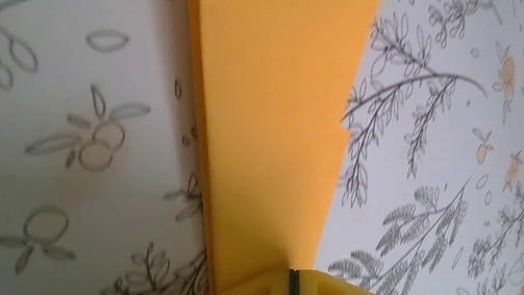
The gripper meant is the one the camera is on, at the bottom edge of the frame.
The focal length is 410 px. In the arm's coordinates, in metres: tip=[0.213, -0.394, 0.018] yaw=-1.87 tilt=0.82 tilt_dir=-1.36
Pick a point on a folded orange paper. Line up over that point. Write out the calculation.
Folded orange paper: pixel (283, 78)
Where the gripper would land: (281, 284)
Error right in the picture ≈ -0.003 m
Error up in the picture ≈ 0.048 m
Picture right, in the arm's axes = (cos(yaw), sin(yaw)) = (cos(-1.87), sin(-1.87)) = (-0.295, -0.956)
Picture up, in the arm's axes = (-sin(yaw), cos(yaw)) = (0.956, -0.295)
Move = error right × picture right + error up × picture up = -0.003 × (-0.295, -0.956) + 0.048 × (0.956, -0.295) = (0.047, -0.011) m
Target = tip + move = (0.213, -0.394) + (0.047, -0.011) = (0.260, -0.405) m
Length of the move = √(0.047² + (-0.011)²) = 0.048 m
Lined up already (within 0.02 m)? 0.048 ≥ 0.02, so no
